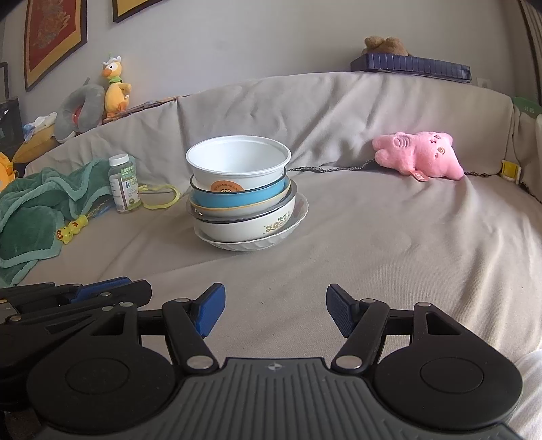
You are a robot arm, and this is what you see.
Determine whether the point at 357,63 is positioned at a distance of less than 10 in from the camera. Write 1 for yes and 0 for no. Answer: 0
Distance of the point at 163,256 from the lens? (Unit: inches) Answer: The point at 163,256 sits about 15.8 in away.
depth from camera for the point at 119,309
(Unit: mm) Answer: About 77 mm.
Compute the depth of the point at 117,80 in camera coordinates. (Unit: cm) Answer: The point at 117,80 sits about 80.9 cm away.
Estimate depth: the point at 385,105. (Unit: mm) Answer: It's about 591 mm away.
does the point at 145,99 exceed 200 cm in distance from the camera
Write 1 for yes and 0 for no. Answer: 0
